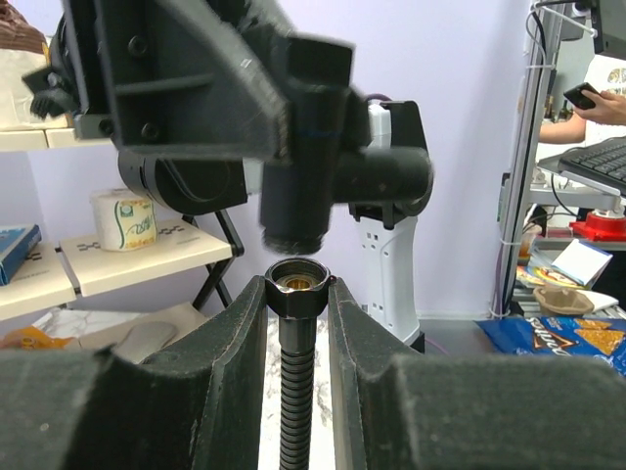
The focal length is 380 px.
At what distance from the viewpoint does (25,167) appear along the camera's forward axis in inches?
32.86

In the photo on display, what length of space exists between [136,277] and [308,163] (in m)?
0.53

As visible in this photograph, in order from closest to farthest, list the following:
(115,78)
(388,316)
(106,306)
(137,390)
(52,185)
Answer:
(137,390) < (115,78) < (388,316) < (52,185) < (106,306)

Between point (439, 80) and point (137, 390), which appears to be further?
point (439, 80)

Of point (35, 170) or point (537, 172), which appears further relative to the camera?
point (35, 170)

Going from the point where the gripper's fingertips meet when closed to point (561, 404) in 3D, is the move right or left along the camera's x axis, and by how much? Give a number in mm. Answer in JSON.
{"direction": "right", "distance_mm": 27}

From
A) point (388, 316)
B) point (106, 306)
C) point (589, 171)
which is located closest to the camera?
point (388, 316)

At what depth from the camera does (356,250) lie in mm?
862

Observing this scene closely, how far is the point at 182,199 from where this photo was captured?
0.798 feet

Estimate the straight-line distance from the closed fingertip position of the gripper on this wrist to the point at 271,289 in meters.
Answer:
0.02

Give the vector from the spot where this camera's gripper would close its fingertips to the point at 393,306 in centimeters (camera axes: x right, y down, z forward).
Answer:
(10.6, 6.7, 34.1)

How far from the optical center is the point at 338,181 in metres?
0.12

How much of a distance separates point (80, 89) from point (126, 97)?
25mm

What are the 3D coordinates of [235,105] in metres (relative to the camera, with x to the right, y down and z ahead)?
(-0.023, -0.038, 0.109)

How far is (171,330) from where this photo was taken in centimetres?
76.3

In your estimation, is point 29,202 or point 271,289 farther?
point 29,202

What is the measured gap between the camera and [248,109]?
105 millimetres

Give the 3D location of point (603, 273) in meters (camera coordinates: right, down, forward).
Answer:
(0.756, 0.089, 0.996)

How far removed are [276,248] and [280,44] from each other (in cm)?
5.8

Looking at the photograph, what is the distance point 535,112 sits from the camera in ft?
2.25

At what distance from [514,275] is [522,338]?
0.14m

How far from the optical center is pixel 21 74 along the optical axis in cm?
43.1

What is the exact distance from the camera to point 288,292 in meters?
0.13

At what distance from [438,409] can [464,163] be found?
2.635 ft

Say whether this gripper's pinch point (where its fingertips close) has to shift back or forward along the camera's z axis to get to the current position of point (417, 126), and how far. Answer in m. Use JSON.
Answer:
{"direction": "forward", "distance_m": 0.234}

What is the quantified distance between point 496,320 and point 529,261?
40.6 cm

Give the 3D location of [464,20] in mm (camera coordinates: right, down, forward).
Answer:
(266, -393, 679)
